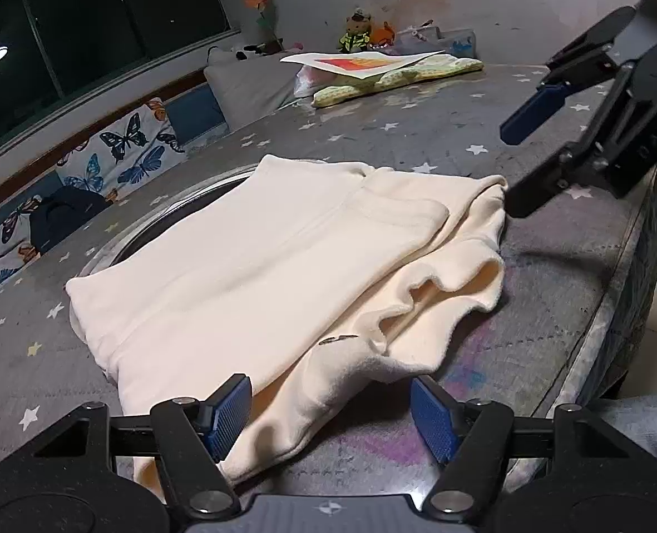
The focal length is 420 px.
lens-to-pixel (388, 419) distance (inches):
6
further back: pixel (376, 258) or pixel (317, 419):
pixel (376, 258)
3D distance between pixel (112, 50) and pixel (317, 419) (inches):
120
camera range to pixel (498, 327) (inches):
7
lens-to-pixel (107, 336) distance (inches):
11
pixel (355, 248) or pixel (112, 50) nearer camera:
pixel (355, 248)
Distance (pixel (388, 419), pixel (376, 258)) (inches):
4
